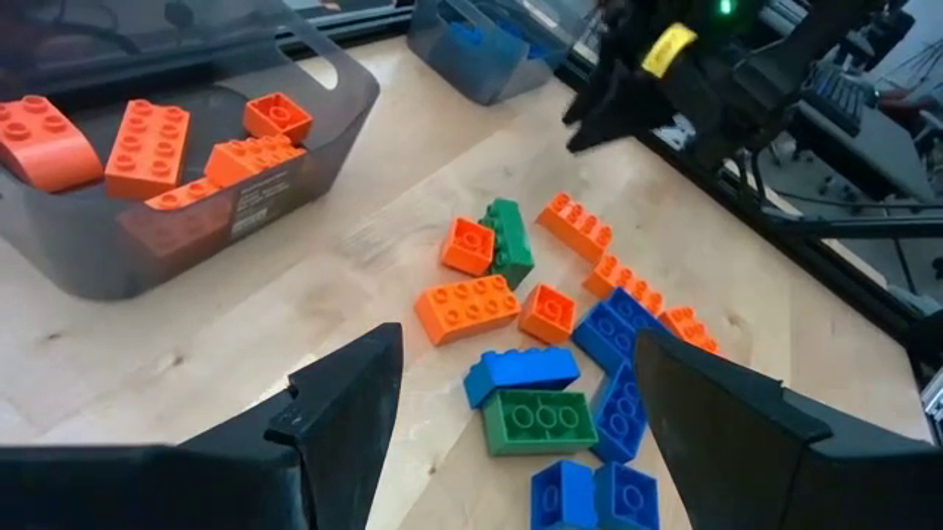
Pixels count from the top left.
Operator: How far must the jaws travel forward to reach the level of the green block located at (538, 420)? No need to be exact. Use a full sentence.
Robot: The approach-axis offset between the TCP and the green block located at (538, 420) is 14 centimetres.
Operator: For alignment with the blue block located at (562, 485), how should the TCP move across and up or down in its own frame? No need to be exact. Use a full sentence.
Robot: In the tool frame, pointing the fingers straight at the blue block located at (562, 485) calls for a shift of 4 centimetres right and 14 centimetres down.
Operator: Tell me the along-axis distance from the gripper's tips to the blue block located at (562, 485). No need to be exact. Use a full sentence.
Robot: Counting only the direction the gripper points, the blue block located at (562, 485) is ahead of the jaw tips by 10 centimetres.
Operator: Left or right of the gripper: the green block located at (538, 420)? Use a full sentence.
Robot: The lateral correction needed for the green block located at (538, 420) is to the right.
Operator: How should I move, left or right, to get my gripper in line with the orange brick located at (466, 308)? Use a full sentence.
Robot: Compared with the jaws, the orange brick located at (466, 308) is off to the left.
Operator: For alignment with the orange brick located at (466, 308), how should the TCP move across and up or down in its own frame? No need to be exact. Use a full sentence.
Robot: To center the orange brick located at (466, 308) on the tool axis, the gripper moves 2 centimetres left and 7 centimetres down.
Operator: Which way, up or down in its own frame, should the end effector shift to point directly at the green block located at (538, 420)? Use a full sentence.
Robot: For pointing at the green block located at (538, 420), the required vertical shift in the tool frame is down.
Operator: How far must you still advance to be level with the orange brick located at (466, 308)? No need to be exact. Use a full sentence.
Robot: The approach-axis offset between the TCP and the orange brick located at (466, 308) is 18 centimetres.
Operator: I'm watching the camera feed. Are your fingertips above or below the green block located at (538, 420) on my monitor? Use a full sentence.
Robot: The fingertips appear above the green block located at (538, 420) in the 2D image.
